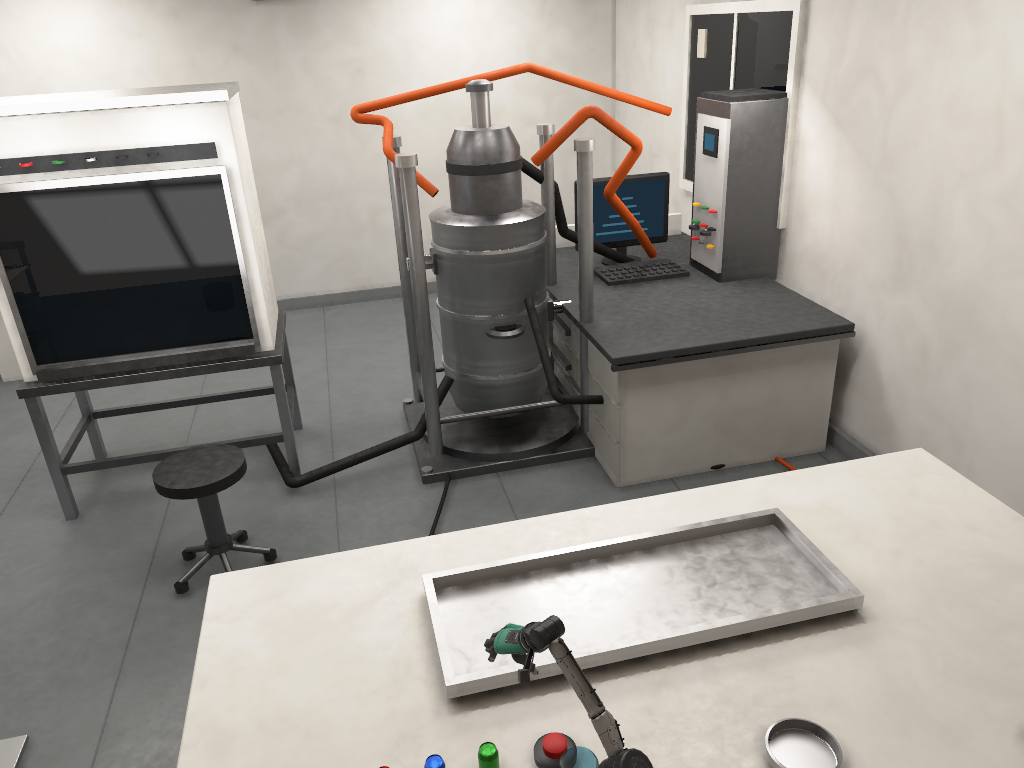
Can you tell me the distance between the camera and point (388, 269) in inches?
320.53

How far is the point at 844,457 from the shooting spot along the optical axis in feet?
16.132

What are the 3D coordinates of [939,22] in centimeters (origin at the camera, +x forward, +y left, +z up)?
(376.8, -204.8, 173.2)

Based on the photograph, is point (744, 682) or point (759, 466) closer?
point (744, 682)

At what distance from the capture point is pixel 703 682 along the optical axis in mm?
2309

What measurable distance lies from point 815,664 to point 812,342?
2.592 m

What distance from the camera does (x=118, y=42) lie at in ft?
22.294

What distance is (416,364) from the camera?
5.510 meters

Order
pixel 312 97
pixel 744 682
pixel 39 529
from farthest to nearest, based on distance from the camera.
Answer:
1. pixel 312 97
2. pixel 39 529
3. pixel 744 682

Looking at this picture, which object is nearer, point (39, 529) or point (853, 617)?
point (853, 617)

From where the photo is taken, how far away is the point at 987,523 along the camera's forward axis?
2.936m

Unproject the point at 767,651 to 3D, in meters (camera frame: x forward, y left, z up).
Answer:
(2.408, -0.782, -0.819)

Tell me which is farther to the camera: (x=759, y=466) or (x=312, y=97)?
(x=312, y=97)

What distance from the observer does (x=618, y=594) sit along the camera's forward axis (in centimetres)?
264.1

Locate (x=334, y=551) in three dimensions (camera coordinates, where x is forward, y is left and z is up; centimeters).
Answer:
(429.3, 96.9, -91.4)

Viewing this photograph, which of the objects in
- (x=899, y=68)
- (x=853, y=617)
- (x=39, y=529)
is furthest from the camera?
(x=39, y=529)

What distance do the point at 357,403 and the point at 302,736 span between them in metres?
3.907

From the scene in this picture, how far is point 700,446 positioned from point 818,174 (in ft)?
6.041

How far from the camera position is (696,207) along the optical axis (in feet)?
18.125

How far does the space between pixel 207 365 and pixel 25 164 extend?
1334 millimetres

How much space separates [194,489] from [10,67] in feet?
16.863

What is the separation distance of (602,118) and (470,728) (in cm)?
349.4

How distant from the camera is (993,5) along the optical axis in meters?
3.461
